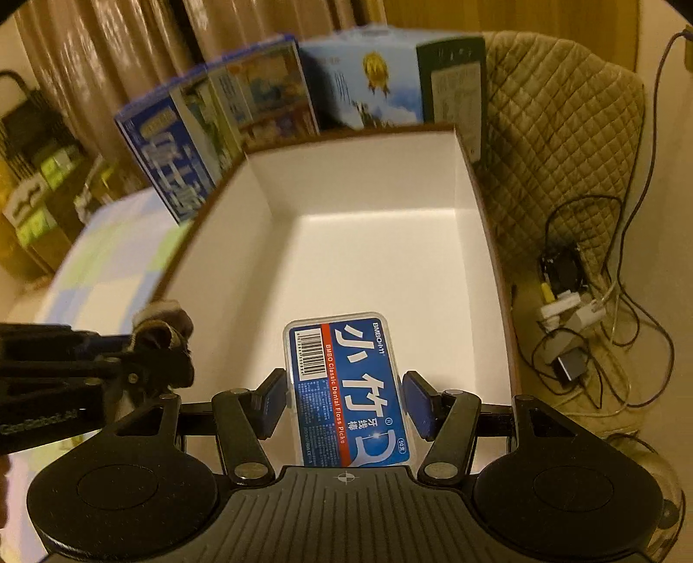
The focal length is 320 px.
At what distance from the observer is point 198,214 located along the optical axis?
0.281m

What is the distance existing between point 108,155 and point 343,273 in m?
1.899

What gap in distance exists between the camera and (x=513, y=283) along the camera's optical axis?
2.178 feet

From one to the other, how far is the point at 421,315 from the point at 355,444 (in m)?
0.200

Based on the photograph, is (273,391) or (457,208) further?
(457,208)

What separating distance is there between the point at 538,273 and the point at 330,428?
2.228 feet

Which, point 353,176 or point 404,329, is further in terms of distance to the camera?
point 353,176

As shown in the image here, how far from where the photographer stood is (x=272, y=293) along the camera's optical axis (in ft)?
1.166

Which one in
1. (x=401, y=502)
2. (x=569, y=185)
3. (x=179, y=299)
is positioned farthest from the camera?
(x=569, y=185)

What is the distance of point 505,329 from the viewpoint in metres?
0.159

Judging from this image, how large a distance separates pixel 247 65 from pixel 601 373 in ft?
2.694

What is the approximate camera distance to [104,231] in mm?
569

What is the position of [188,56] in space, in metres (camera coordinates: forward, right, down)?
(1.019, -0.703, -1.089)

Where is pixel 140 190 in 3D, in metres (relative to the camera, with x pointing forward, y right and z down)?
(1.091, -0.846, -0.452)

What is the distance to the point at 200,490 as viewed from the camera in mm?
49

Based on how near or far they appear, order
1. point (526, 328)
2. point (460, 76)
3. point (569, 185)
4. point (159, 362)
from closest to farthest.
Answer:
1. point (159, 362)
2. point (460, 76)
3. point (569, 185)
4. point (526, 328)

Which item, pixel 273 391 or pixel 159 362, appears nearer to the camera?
pixel 273 391

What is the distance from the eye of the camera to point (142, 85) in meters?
1.092

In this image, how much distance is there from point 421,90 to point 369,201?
0.498 feet

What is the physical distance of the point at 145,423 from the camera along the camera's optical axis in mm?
71

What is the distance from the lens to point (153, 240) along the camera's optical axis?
49.1cm

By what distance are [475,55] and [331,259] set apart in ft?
1.030

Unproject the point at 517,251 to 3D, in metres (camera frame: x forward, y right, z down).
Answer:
(0.629, 0.371, -0.105)
